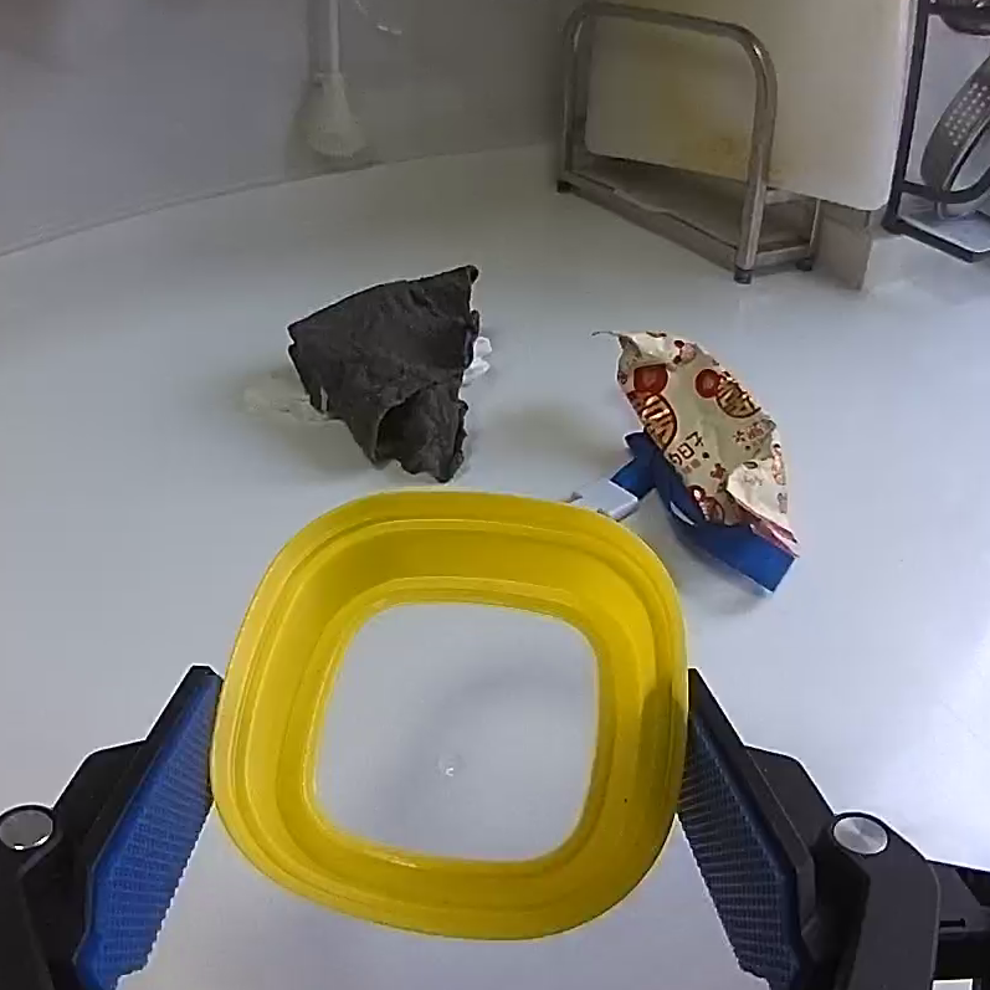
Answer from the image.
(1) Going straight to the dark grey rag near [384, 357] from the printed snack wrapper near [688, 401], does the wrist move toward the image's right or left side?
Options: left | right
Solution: left
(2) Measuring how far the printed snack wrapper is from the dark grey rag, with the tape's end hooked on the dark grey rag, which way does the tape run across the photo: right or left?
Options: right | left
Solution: right
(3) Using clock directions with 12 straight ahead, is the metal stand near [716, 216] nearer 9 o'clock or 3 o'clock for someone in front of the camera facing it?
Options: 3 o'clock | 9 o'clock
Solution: 9 o'clock
